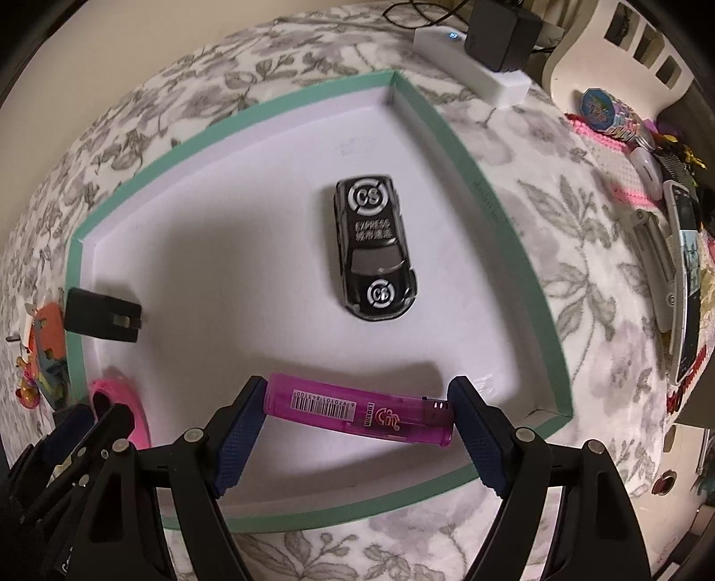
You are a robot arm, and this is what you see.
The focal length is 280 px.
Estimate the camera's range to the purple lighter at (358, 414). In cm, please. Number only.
10.1
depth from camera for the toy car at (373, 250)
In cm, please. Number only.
11.1
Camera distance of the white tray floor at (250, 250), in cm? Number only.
14.1
